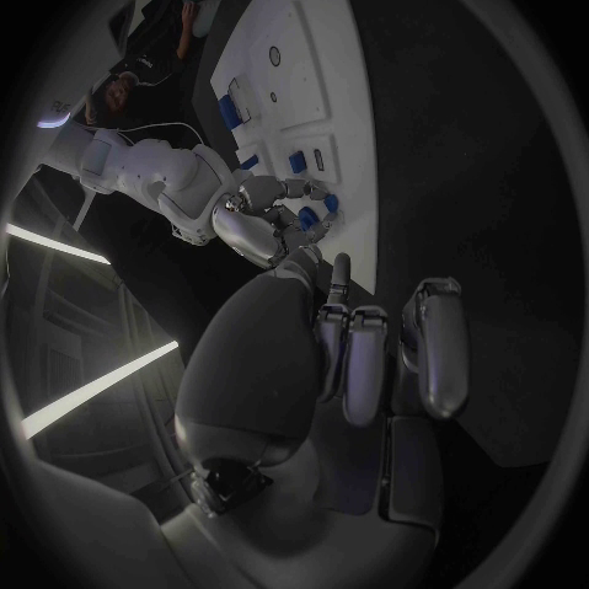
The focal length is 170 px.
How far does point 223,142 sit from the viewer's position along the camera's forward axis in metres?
0.439

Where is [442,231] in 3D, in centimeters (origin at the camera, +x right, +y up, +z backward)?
(14.5, 5.0, -12.2)

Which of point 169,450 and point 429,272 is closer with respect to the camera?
point 429,272

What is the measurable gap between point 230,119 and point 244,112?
0.058 m

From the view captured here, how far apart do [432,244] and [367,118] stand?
122 millimetres

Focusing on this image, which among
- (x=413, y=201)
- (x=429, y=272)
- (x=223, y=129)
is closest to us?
(x=413, y=201)

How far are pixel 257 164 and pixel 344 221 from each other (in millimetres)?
223

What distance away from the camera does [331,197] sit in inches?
8.60

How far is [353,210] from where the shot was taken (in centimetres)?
20.7

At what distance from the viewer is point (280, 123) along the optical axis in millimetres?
196

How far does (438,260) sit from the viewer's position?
14.1cm

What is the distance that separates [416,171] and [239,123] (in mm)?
335

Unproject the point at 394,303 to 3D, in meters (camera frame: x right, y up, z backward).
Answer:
(0.163, -0.011, -0.245)

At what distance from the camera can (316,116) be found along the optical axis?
0.147m

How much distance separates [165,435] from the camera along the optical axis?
1102 millimetres

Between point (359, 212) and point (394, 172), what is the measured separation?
0.223 feet

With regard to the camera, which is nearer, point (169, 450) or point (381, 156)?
point (381, 156)

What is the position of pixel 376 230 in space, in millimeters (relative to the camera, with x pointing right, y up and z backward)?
(105, 66, -194)

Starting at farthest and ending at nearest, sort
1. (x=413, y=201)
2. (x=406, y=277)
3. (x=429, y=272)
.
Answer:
1. (x=406, y=277)
2. (x=429, y=272)
3. (x=413, y=201)

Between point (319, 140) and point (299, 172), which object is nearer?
point (319, 140)

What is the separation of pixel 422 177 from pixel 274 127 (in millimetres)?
225

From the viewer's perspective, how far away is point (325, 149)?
0.170m

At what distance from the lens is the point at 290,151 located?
0.220 meters
